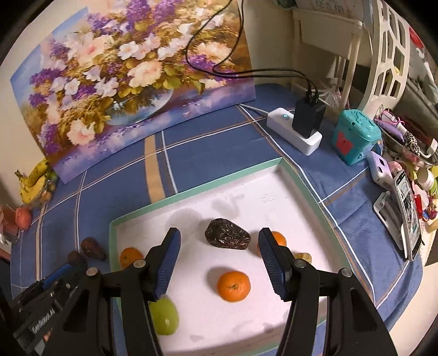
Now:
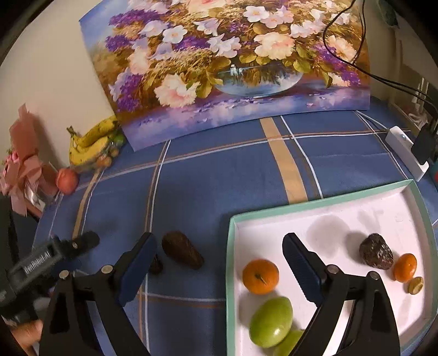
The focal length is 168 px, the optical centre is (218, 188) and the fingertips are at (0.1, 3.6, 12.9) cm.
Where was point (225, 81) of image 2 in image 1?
[112, 116]
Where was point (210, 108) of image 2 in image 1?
[106, 140]
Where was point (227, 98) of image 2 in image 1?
[117, 129]
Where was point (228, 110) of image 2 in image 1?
[119, 138]
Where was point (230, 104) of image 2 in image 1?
[119, 132]
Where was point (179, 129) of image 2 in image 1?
[90, 160]
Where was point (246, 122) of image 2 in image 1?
[135, 143]
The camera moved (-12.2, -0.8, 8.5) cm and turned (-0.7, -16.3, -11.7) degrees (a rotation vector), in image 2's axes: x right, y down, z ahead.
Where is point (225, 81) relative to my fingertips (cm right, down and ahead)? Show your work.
Match in image 1: (112, 116)
Lens distortion: too large to triangulate
Estimated depth ≈ 26.1 cm
Right of the camera ≈ 1.3 cm
Down from the camera ≈ -19.4 cm
From the fingertips = (right, down, depth) - fingertips = (1.3, -19.4, 26.1) - (0.1, 3.6, 12.9) = (1.2, -23.0, 13.2) cm
Is that point where the fingertips would close? no
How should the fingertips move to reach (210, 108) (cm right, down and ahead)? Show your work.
Match in image 1: (106, 140)
Lens distortion: too large to triangulate
Estimated depth ≈ 29.8 cm
Right of the camera ≈ -1.5 cm
Down from the camera ≈ -15.4 cm
From the fingertips = (right, down, depth) - fingertips = (-1.5, -15.4, 29.8) - (0.1, 3.6, 12.9) = (-1.6, -19.0, 16.9) cm
Is that point where the fingertips would close? no
